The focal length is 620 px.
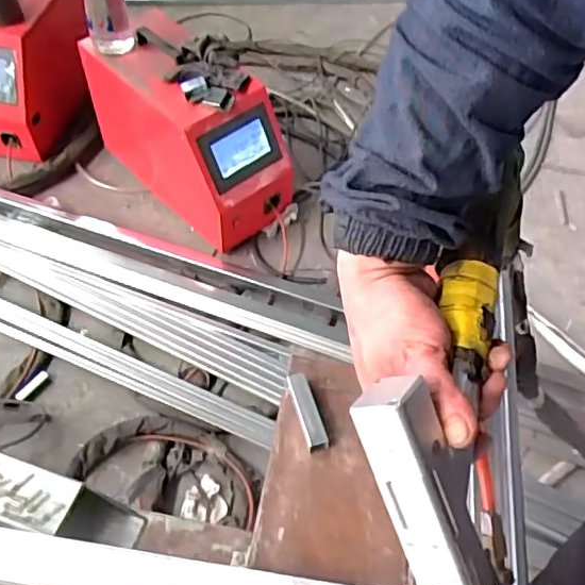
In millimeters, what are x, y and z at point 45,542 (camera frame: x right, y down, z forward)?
(-218, 221, 554)

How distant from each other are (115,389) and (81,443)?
0.132 meters

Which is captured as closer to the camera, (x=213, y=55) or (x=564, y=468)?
(x=564, y=468)

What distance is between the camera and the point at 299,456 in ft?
2.109

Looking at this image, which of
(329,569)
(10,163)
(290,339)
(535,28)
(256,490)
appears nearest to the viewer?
(535,28)

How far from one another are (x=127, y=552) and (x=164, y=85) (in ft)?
3.944

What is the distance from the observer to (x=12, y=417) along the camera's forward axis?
1294 millimetres

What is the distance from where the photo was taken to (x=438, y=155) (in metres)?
0.380

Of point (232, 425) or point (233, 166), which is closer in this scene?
point (232, 425)

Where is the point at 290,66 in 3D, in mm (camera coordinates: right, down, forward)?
(-5, -775, 2113)

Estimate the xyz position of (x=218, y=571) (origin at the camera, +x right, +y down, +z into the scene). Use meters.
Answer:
(-0.064, 0.241, 0.542)

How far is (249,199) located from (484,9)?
126.1cm

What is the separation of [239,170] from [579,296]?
921mm

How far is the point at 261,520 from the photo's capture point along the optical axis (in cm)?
61.1

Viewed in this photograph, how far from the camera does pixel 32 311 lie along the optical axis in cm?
151.8

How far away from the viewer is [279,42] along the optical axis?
2208 mm

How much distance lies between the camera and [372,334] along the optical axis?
0.398 metres

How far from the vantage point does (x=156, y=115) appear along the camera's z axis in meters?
1.493

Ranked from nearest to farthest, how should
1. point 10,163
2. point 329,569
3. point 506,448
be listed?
point 506,448
point 329,569
point 10,163

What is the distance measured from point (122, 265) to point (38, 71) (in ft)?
2.068

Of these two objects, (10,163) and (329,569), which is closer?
(329,569)

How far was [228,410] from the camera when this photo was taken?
136.3cm

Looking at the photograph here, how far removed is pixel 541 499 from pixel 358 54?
5.043ft
